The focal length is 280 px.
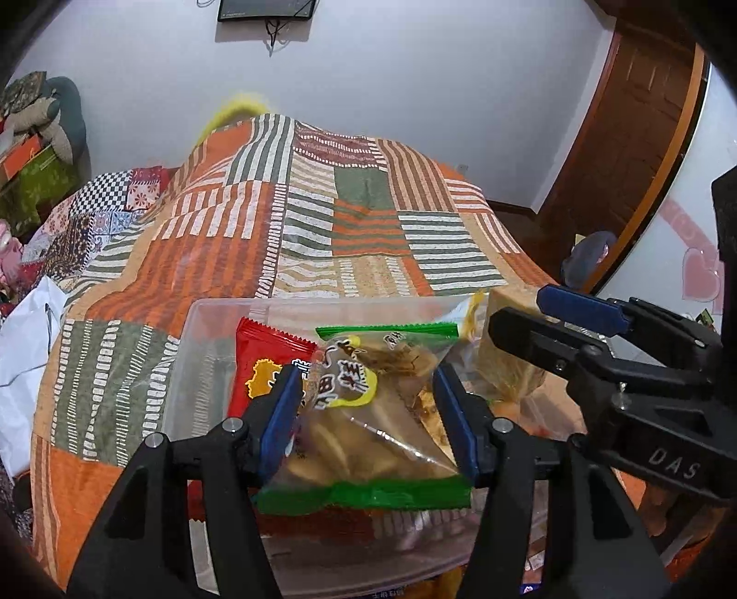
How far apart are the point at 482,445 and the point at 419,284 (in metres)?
0.301

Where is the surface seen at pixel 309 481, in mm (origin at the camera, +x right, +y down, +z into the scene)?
(-19, 60, 76)

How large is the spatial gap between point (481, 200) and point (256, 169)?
1.451ft

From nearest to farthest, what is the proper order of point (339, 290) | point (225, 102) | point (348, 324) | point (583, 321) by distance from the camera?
point (583, 321)
point (348, 324)
point (339, 290)
point (225, 102)

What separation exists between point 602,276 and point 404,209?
1094mm

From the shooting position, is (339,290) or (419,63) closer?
(339,290)

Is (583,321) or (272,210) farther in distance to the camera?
(272,210)

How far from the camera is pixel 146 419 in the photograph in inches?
5.46

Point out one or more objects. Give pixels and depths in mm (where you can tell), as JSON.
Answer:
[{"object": "red packet", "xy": [262, 364], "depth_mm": 142}, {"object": "clear plastic box", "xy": [202, 331]}, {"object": "patchwork bedspread", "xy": [350, 221], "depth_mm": 437}]

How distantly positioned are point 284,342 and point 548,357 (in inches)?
5.38

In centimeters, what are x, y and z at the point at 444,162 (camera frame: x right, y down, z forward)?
(45.1, -81.8, 153.3)

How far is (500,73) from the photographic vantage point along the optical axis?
3.587 ft

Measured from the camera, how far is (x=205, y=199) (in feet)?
1.160

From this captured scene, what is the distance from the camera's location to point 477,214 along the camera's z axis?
510 millimetres

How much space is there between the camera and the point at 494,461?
0.063 m

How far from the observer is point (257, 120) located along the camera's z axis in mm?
497

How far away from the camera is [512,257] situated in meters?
0.436

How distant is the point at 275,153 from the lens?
0.419 m
